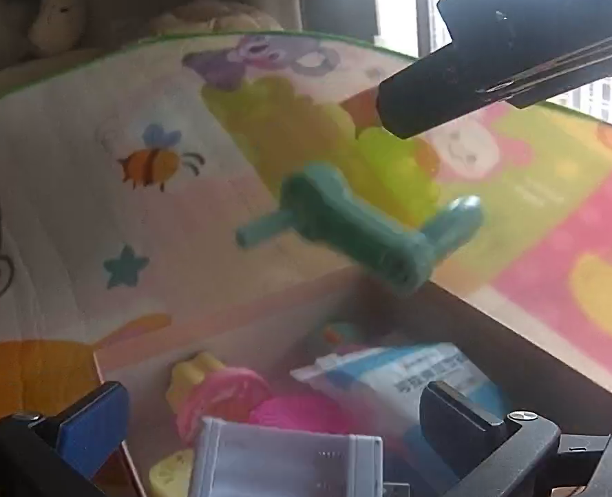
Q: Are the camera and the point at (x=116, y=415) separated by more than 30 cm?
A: No.
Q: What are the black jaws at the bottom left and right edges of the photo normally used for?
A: Gripping and picking up objects
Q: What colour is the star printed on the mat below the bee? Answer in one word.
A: Teal
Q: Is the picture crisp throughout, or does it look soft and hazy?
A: It looks rather soft and hazy, with bright light coming from the top right.
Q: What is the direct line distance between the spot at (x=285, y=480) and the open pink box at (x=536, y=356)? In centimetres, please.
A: 16.6
